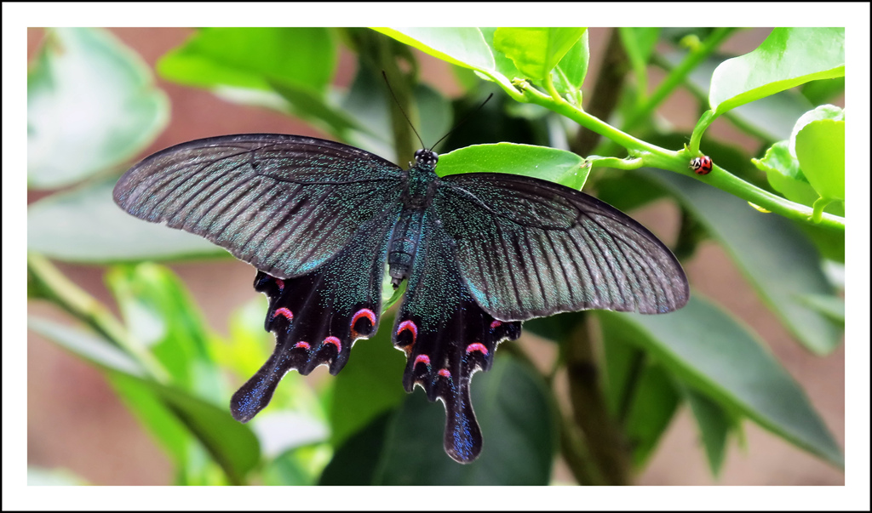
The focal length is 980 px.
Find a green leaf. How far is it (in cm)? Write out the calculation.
Pixel: (729, 370)
Opposite edges: (596, 310), (842, 455)
Apparent size = sqrt((842 - 596)^2 + (455 - 310)^2) = 286 px
Real size ≈ 6.7 cm
Distance = focal length * real size / apparent size = 980 * 6.7 / 286 = 23.0 cm
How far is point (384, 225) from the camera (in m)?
0.192
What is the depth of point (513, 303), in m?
0.173
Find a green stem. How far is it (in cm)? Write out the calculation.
Pixel: (682, 162)
Opposite edges: (522, 88), (841, 230)
Apparent size = sqrt((841 - 522)^2 + (230 - 88)^2) = 349 px
Real size ≈ 5.4 cm
Distance = focal length * real size / apparent size = 980 * 5.4 / 349 = 15.2 cm
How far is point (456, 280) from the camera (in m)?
0.185
